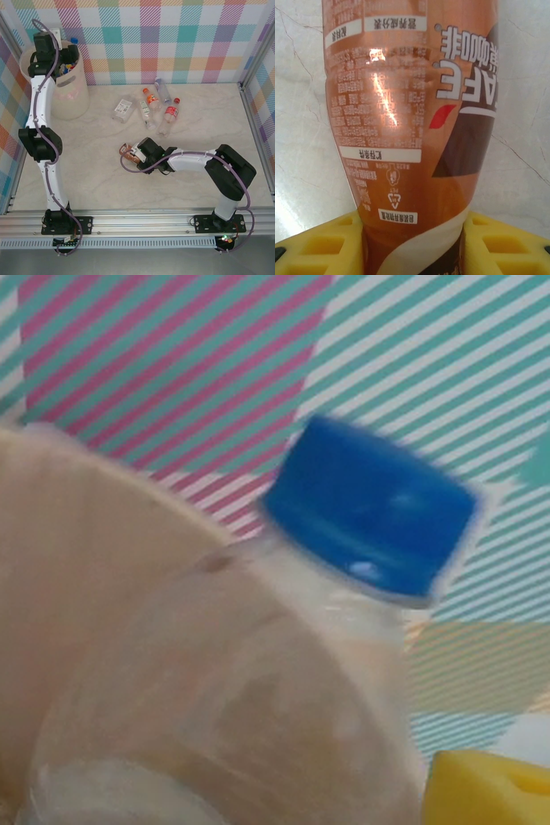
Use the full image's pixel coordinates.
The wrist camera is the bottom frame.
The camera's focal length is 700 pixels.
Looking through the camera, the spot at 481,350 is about 9 inches away.
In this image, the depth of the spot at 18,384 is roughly 8 inches.
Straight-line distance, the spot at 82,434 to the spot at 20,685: 3 inches.
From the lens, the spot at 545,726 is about 17 inches away.
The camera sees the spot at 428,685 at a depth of 15 inches.
